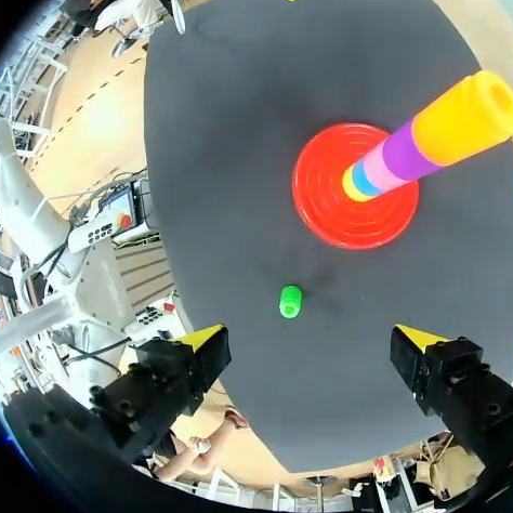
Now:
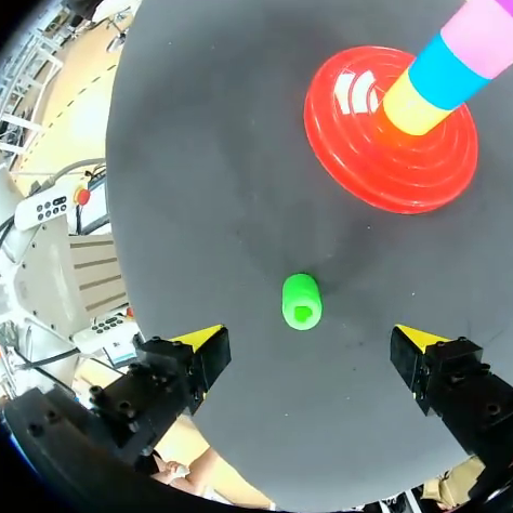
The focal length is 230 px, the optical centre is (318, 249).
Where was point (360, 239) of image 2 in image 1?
[328, 264]
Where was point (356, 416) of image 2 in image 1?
[331, 378]
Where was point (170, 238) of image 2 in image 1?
[210, 262]
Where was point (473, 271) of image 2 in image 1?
[414, 283]
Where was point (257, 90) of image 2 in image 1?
[260, 161]
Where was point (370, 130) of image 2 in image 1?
[333, 198]
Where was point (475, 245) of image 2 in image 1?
[416, 265]
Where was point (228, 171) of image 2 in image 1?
[246, 221]
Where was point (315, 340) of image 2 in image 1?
[301, 324]
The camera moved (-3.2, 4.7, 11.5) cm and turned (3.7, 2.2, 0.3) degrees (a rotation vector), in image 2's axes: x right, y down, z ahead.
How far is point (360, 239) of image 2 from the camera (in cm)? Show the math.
In image 1: (328, 264)
Lens distortion: small
Without the rotation = (328, 264) rotated by (-3.7, -2.2, -0.3) degrees = (319, 279)
Disparity in x = 319 − 360 = -41 px
Pixels from centre = 319 − 318 = 1 px
Depth = (focal length × move right − pixels from centre × move ahead) / disparity = (230 × (-3.2) − 1 × 11.5) / (-41) = (-736 − 11.5) / (-41) = -747.5 / (-41) = 18.2 cm
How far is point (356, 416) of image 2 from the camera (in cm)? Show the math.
In image 1: (331, 378)
Lens distortion: too large to triangulate
Estimated depth ≈ 19.8 cm
